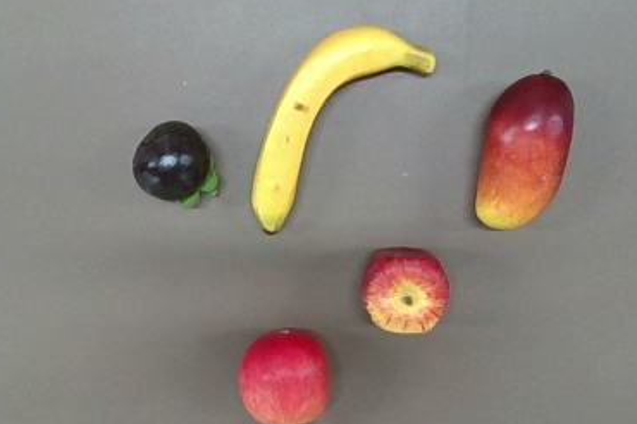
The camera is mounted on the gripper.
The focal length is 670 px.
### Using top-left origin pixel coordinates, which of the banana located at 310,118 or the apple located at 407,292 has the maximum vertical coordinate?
the apple

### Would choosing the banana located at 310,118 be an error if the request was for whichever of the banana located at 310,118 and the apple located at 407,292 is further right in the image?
yes

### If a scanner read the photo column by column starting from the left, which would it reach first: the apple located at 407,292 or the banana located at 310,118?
the banana

